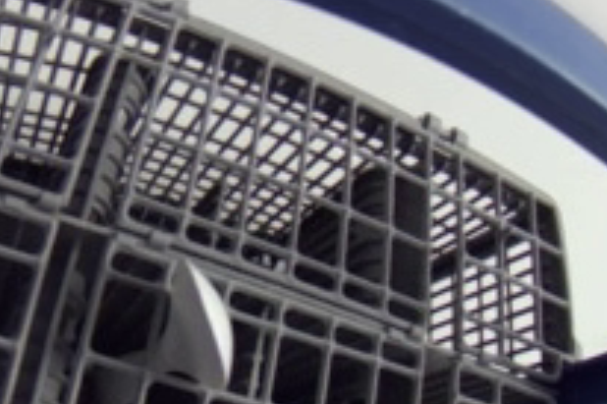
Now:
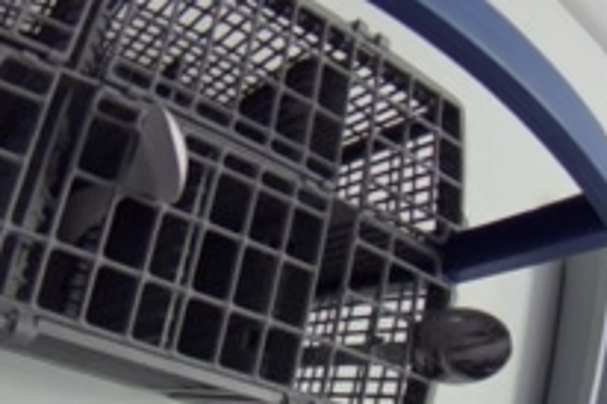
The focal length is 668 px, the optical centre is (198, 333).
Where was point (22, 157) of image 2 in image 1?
[14, 342]
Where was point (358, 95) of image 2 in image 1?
[436, 206]
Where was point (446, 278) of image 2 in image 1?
out of view
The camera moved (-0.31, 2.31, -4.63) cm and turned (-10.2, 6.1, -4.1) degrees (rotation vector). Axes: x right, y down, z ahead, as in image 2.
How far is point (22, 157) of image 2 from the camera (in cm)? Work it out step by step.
Match in image 1: (14, 342)
Lens distortion: too large to triangulate
Depth by eye ≈ 17.2 cm
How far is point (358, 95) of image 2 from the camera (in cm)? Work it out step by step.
Match in image 1: (436, 206)
Lens distortion: too large to triangulate
Depth by eye ≈ 23.8 cm
